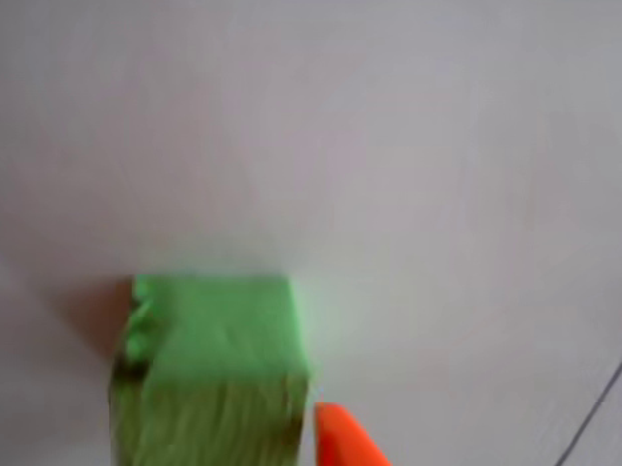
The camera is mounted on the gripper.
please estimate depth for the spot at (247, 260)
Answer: 4.0 inches or so.
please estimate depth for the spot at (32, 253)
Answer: 3.6 inches or so.
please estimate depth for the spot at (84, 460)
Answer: 4.5 inches or so.
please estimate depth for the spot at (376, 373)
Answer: 4.8 inches or so.
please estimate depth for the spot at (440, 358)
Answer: 4.9 inches or so.
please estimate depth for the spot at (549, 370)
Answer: 5.3 inches or so.
